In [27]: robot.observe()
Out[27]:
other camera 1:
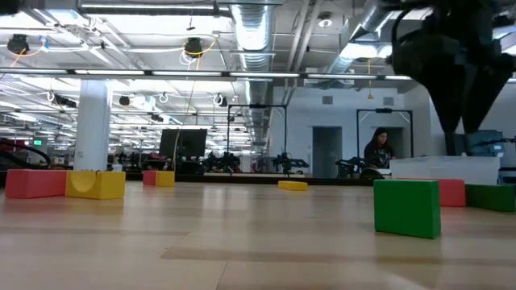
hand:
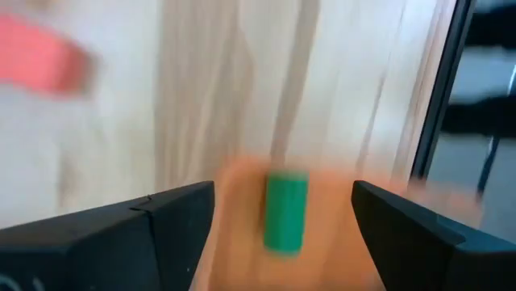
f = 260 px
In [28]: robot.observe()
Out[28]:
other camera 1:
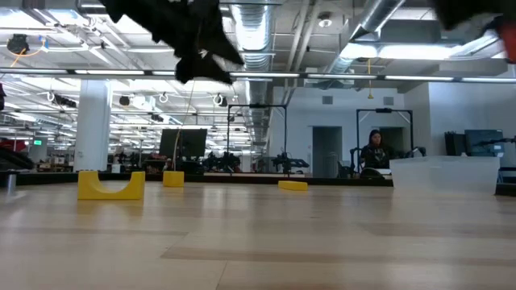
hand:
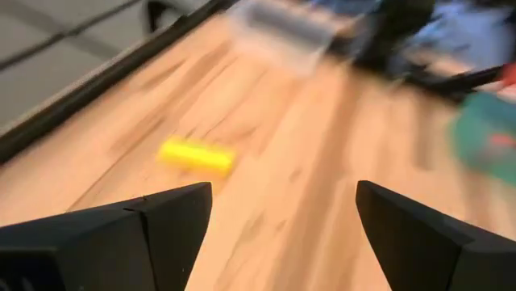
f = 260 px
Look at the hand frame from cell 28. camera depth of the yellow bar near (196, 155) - 0.327 m
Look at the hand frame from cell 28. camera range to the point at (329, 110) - 0.447 m
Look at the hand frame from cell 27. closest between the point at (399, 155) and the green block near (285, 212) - The green block near (285, 212)
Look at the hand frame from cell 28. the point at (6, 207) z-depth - 0.266 m
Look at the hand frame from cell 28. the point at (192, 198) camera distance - 0.088 m
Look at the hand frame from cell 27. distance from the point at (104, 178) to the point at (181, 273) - 0.123 m
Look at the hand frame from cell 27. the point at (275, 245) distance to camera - 0.202 m
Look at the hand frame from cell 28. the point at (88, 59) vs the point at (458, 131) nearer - The point at (458, 131)
